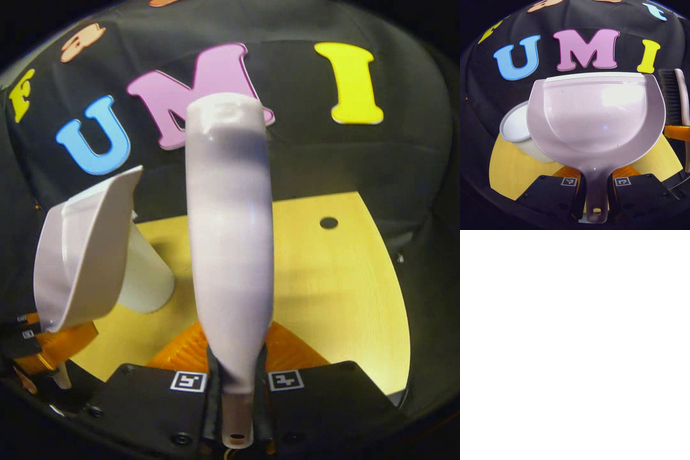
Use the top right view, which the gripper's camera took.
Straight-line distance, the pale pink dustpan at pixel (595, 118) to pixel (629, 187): 0.11 m.
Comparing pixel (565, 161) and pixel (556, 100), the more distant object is pixel (556, 100).
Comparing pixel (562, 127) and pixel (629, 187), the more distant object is pixel (562, 127).
